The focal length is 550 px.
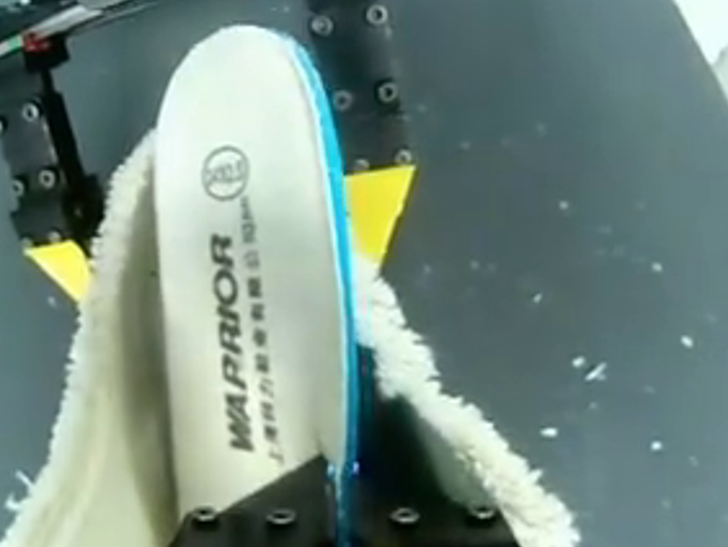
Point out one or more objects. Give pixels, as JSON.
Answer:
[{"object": "insole", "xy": [246, 279]}]

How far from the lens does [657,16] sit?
19.9 cm

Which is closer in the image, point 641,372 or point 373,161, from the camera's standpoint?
point 373,161

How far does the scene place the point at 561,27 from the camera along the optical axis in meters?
0.197

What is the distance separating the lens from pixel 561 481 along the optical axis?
0.161 meters

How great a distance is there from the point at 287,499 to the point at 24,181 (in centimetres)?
11.5

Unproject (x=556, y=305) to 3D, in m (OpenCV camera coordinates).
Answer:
(0.064, 0.011, 0.173)

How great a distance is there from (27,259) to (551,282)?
192 millimetres

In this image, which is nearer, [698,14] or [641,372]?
[641,372]

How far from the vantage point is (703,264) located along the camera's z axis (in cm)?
17.5

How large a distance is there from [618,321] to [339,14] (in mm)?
131

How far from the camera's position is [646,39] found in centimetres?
19.6

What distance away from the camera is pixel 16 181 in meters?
0.132

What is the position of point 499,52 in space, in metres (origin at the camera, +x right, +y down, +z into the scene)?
(0.053, -0.084, 0.194)

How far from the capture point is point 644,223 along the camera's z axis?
17.9cm

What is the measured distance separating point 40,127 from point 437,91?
0.135 meters

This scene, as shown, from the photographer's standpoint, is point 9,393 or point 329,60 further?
point 9,393

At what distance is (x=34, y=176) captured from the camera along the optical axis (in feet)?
0.439
